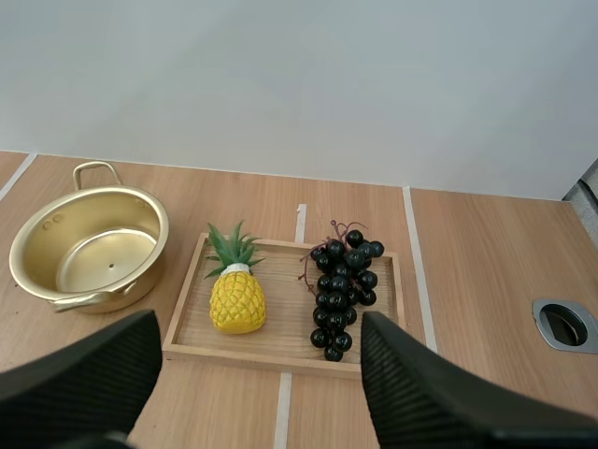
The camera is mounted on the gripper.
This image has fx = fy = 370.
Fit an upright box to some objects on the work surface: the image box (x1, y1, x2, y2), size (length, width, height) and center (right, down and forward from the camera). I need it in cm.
1. gold metal pot: [9, 162, 168, 312]; [15.8, 15.6, 8.4]; [-23.4, 3.5, 43.2] cm

